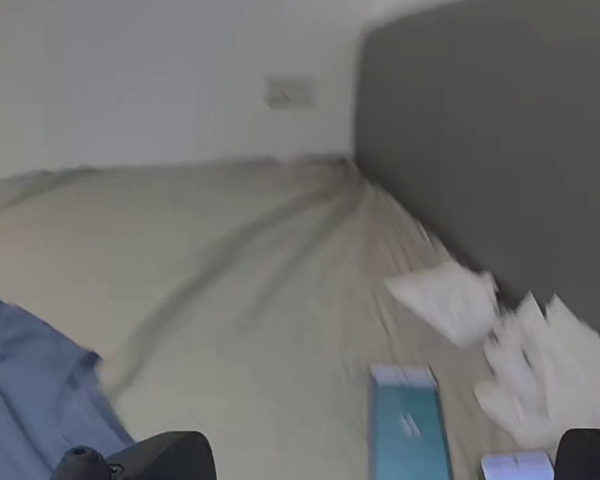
Tell me which of the surface at (543, 409) and the surface at (341, 287) sits nearer to the lens.

The surface at (543, 409)

I need the actual distance from the surface at (259, 449) to the surface at (543, 409), not the on-screen one. Roughly is fine.

12 in

I'd like the distance from the camera to the surface at (256, 453). Roughly is fine.

13 in

In the actual world, the surface at (130, 75) is how far from the surface at (472, 121)? Roughly is fine.

47 in

How much more distant from the viewpoint is the surface at (130, 75) than the surface at (145, 402)? Roughly is fine.

34 in

How far is the surface at (259, 449) from me, looking through this camera? Roughly is fine.

13 in

Roughly how far is the surface at (145, 402) from the surface at (341, 287) in the actual scene? Roughly is fine.

13 in

In this picture, how far from the camera is the surface at (472, 121)? Roughly is fine.

22 in

